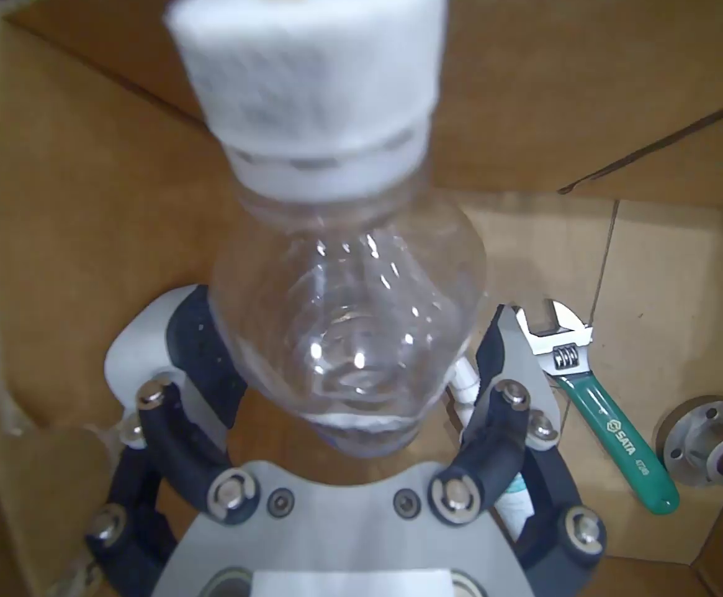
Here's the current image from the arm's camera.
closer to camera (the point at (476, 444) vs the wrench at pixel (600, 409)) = point at (476, 444)
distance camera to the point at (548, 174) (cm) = 14.1
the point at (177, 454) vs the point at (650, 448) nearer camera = point at (177, 454)
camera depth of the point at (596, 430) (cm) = 17.4
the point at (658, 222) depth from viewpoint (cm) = 16.0
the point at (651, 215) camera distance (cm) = 16.0
